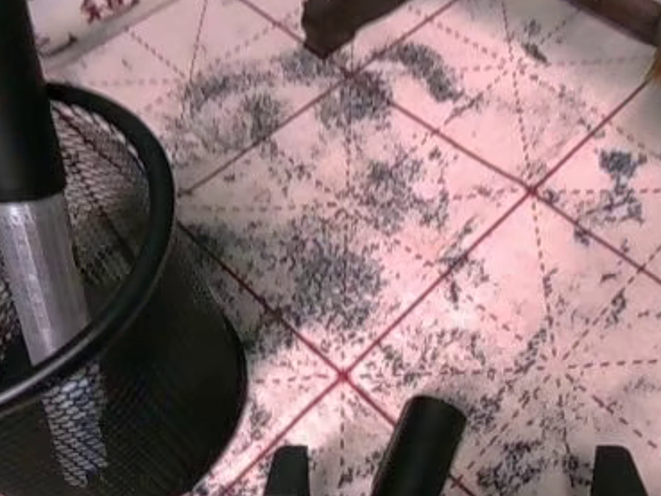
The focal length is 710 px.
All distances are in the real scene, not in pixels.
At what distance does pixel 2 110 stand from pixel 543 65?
21.8 cm

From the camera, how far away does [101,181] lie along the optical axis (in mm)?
204

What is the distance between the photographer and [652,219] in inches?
9.82

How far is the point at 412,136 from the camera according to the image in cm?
28.4

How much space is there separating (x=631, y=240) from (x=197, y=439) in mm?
162

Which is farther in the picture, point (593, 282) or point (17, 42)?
point (593, 282)

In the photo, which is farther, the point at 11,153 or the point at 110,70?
the point at 110,70

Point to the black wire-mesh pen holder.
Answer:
[119,391]

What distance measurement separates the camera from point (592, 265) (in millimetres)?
242

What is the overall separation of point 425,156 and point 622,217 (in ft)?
0.26

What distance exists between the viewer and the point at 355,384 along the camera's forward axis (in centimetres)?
23.0

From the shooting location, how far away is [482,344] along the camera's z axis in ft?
0.76

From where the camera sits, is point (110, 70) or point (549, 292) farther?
point (110, 70)

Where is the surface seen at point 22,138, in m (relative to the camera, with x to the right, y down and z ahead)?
(-0.068, -0.024, 0.165)

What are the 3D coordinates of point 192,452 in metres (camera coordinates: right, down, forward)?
(-0.039, 0.058, 0.207)

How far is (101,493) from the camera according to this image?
0.640ft

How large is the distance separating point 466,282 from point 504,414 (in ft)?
0.16

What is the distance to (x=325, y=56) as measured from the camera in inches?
12.31
